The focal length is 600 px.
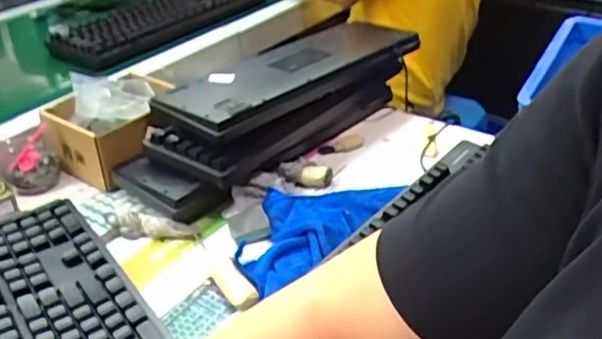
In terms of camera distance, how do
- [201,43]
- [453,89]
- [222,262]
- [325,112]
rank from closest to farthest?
1. [222,262]
2. [325,112]
3. [201,43]
4. [453,89]

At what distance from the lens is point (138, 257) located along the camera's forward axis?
0.654m

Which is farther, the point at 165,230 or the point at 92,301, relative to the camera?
the point at 165,230

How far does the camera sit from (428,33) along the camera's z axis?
1.164 metres

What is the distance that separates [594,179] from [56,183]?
0.692 m

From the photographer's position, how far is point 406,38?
3.032ft

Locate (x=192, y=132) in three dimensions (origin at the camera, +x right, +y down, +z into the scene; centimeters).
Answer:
(-12.8, -4.4, 70.9)

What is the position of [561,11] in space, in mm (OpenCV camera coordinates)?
(658, -398, 1512)

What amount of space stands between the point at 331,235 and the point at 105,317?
0.803 feet

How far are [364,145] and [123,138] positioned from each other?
330 mm

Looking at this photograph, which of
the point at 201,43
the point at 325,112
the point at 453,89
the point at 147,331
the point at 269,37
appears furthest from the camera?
the point at 453,89

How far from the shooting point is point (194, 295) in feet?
2.006

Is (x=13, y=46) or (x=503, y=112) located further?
(x=503, y=112)

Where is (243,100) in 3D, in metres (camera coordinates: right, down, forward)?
(-0.069, -0.082, 0.715)

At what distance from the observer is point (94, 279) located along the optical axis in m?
0.597

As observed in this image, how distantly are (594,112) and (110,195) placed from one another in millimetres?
632

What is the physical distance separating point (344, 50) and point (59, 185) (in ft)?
1.429

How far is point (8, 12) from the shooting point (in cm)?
111.1

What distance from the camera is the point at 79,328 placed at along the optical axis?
1.765ft

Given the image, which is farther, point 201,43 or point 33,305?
point 201,43

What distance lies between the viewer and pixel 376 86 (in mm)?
909

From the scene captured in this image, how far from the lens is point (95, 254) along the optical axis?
618mm

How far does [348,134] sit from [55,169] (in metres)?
0.401
